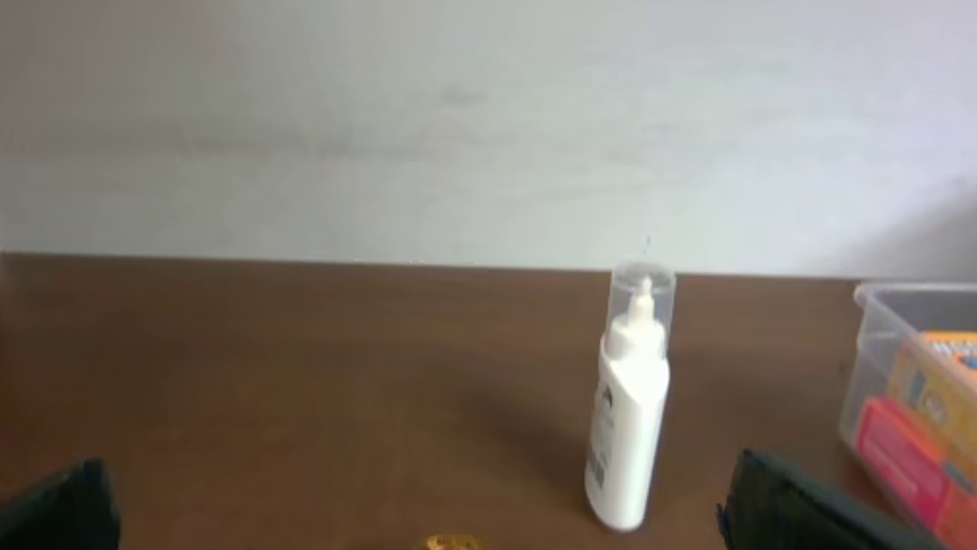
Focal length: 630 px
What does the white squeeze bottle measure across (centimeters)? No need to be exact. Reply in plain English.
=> Around 3 cm, I'd say.
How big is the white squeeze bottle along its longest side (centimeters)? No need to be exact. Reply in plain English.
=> About 15 cm, I think.
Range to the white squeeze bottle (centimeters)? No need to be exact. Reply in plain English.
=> It's 31 cm away.
